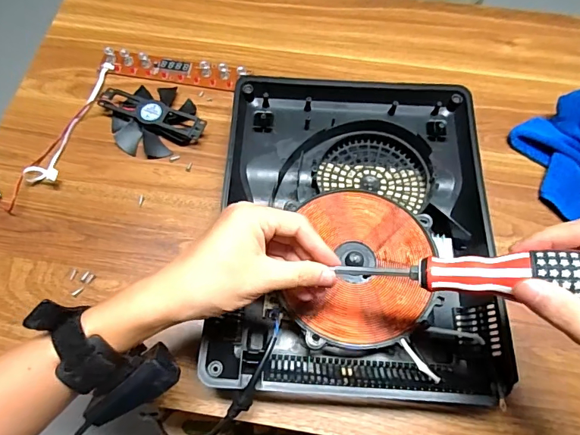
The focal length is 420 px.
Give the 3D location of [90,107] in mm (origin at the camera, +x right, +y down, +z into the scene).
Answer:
(-256, -141, 538)

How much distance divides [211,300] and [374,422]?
223 mm

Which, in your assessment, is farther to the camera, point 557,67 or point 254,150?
point 557,67

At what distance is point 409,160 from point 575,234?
25.1 cm

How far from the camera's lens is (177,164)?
51.1 centimetres

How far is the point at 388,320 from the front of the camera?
15.39 inches

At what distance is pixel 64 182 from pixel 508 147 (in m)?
0.543

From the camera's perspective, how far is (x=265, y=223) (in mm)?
311

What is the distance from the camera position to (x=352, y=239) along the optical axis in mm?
423

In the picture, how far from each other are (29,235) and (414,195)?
437 millimetres

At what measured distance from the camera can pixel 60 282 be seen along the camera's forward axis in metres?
0.449

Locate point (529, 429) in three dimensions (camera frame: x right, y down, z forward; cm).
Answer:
(22.5, 19.9, 40.7)

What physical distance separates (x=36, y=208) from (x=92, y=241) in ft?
0.283

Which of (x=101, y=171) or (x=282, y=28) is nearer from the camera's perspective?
(x=101, y=171)

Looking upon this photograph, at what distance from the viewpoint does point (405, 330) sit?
0.386 metres

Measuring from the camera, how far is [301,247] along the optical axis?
13.01 inches

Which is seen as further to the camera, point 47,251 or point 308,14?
point 308,14

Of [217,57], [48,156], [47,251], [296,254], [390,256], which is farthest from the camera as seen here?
[217,57]

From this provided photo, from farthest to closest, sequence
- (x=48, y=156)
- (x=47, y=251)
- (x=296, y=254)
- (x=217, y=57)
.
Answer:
(x=217, y=57) > (x=48, y=156) > (x=47, y=251) > (x=296, y=254)

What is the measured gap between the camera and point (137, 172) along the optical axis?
1.666 feet

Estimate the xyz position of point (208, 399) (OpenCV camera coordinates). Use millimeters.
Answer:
(-79, 174, 405)

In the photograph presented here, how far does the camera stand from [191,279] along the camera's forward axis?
0.951 feet

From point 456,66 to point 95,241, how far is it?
0.521m
